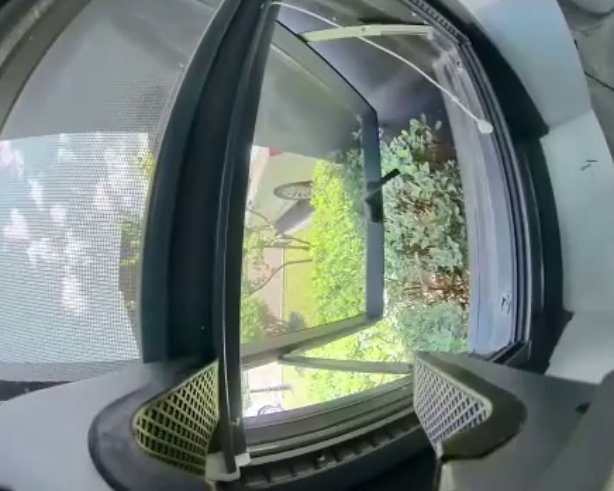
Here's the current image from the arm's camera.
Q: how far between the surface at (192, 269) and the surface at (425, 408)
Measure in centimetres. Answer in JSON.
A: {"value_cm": 14.9}
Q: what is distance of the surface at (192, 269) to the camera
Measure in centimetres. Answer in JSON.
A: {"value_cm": 11.6}
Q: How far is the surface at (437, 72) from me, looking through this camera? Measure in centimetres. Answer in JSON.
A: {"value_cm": 40.7}
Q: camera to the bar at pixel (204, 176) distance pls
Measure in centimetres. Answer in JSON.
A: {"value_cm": 12.3}
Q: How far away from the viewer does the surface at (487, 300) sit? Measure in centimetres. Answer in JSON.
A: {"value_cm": 30.9}
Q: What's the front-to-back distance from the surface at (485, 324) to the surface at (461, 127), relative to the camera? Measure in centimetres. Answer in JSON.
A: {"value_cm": 6.1}
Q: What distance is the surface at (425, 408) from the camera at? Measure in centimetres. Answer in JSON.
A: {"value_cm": 8.2}
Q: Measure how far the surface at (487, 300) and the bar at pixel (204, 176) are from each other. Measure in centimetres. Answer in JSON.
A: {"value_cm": 46.0}
